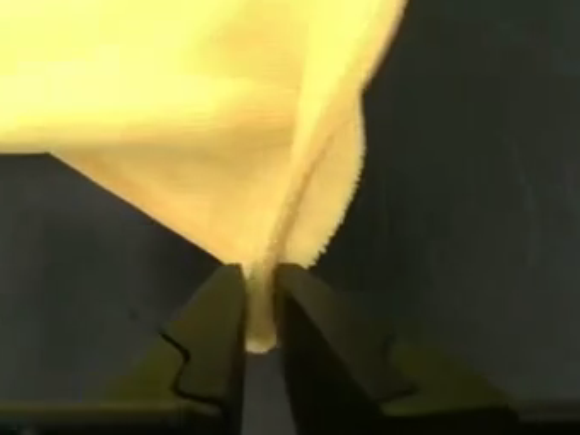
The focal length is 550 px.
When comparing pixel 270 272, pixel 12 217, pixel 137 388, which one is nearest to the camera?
pixel 137 388

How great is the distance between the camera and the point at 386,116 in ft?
0.522

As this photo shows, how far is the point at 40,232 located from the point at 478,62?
132 millimetres

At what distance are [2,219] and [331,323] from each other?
106mm

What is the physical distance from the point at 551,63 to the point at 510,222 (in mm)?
47

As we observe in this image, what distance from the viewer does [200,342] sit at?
0.237ft

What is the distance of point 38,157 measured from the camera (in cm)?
14.3

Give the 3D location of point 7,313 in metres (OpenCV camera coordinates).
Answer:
(-0.078, 0.027, 0.144)

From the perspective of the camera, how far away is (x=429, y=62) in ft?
0.526

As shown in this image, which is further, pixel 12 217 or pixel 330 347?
pixel 12 217

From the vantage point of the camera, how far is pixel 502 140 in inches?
6.51

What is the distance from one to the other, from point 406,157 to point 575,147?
4.9 centimetres

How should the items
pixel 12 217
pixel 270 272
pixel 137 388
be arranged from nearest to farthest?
pixel 137 388 < pixel 270 272 < pixel 12 217

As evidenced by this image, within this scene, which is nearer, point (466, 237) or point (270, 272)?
point (270, 272)

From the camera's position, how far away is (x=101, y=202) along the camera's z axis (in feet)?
0.482

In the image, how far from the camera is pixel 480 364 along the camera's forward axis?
0.168 meters

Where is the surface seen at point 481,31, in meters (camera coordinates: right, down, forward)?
(0.053, -0.053, 0.162)

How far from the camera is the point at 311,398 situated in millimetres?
85

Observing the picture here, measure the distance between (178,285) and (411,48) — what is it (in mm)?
93

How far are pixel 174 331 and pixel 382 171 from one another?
9.9 cm

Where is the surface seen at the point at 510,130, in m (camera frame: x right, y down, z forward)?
(0.062, -0.025, 0.166)

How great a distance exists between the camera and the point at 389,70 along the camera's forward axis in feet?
0.521

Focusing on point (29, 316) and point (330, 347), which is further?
point (29, 316)
